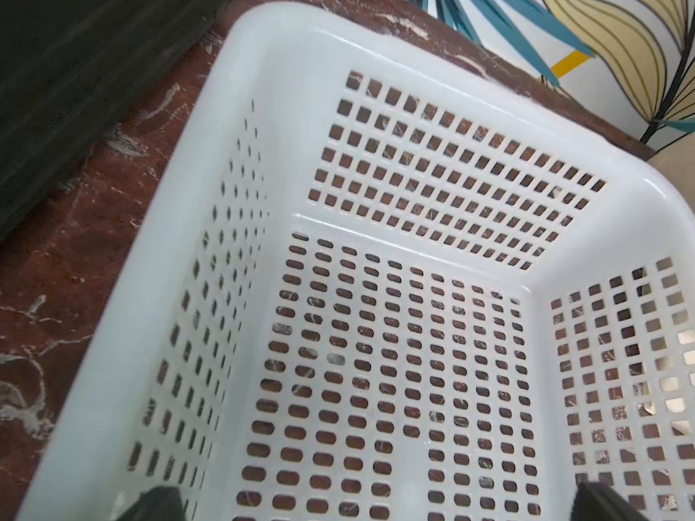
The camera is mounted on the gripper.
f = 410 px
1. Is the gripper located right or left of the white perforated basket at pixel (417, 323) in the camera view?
Left.
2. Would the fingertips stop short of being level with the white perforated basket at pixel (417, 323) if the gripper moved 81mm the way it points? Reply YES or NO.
YES.
